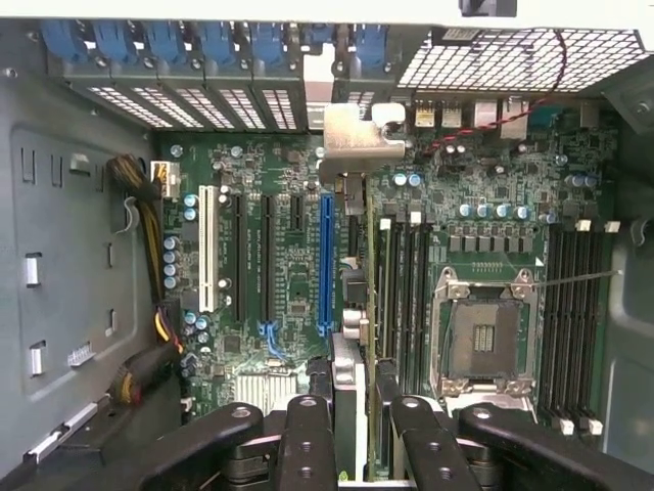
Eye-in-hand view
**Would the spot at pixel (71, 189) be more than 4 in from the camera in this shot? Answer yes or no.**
Yes.

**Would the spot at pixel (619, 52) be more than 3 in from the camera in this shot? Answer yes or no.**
Yes.

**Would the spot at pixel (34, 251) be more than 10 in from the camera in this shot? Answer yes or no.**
No.

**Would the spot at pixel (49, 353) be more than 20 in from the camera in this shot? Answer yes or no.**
No.

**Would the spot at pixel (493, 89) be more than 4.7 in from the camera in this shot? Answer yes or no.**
Yes.

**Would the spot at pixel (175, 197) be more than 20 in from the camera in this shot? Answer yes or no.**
No.

